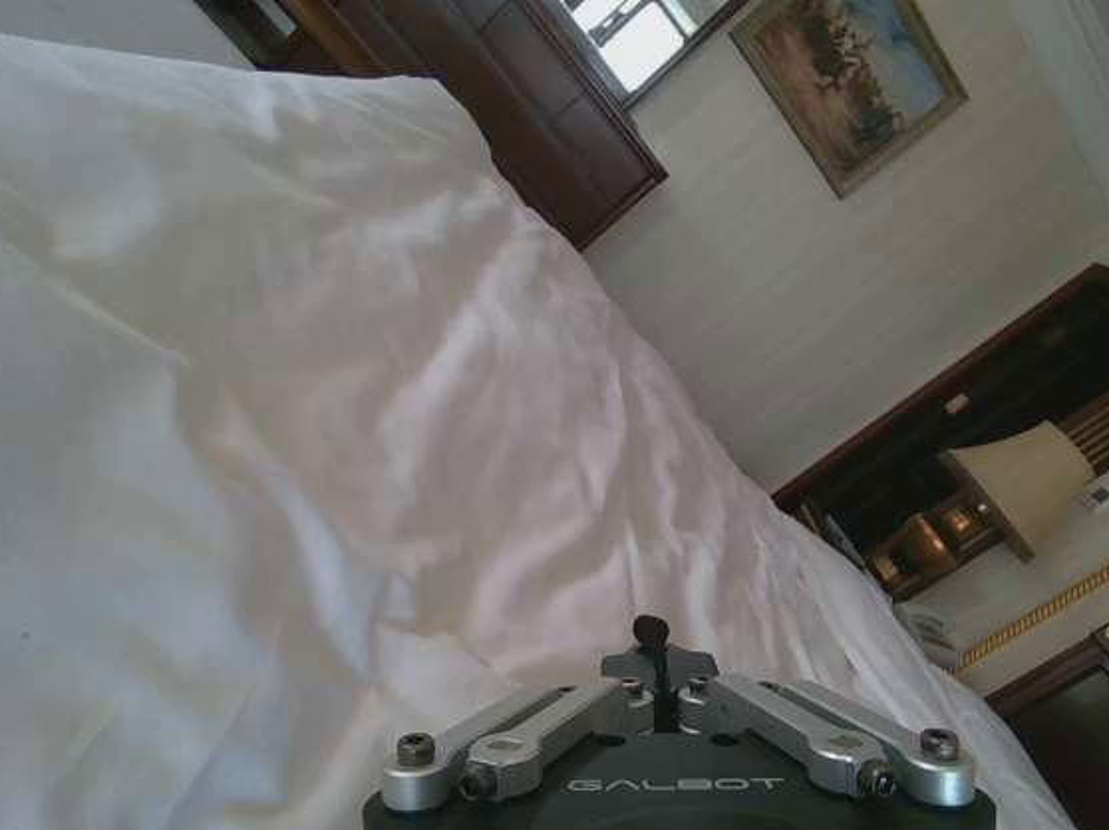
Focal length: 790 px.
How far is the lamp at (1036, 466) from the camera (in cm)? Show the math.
True span: about 30.8 cm
Opposite edges: (987, 505), (1068, 441)
Apparent span = sqrt((1068 - 987)^2 + (505 - 441)^2) = 103 px
Distance = focal length * true span / apparent span = 790 * 30.8 / 103 = 236.2 cm
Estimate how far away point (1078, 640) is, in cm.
220.1
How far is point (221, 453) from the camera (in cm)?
29.9
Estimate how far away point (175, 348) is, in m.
0.31
